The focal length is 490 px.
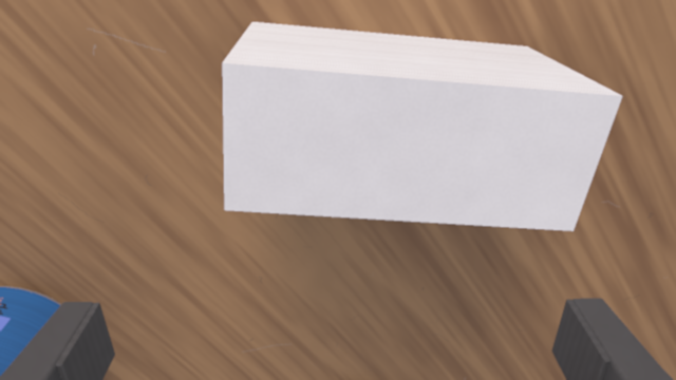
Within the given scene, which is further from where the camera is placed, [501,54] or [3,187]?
[3,187]

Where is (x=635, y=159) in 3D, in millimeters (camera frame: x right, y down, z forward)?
(126, -13, 209)

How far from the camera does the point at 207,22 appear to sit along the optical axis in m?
0.176

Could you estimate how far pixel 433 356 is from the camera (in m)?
0.256

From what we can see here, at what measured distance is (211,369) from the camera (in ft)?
0.834

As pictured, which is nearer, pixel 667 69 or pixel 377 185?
pixel 377 185

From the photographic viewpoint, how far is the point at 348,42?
6.22 inches

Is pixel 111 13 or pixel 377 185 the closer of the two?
pixel 377 185

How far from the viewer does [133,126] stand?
0.193m

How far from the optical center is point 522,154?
0.440 feet

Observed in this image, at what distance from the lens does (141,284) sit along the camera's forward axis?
0.228 meters

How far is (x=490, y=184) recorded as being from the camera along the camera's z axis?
0.138 meters

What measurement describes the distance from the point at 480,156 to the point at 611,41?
9.5cm

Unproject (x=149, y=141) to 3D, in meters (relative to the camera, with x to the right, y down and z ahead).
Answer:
(-0.075, -0.019, 0.196)

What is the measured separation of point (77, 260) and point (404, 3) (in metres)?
0.177

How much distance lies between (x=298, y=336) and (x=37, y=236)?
0.416ft

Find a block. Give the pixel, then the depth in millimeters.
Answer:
(408,129), 129 millimeters

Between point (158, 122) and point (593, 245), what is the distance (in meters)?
0.199
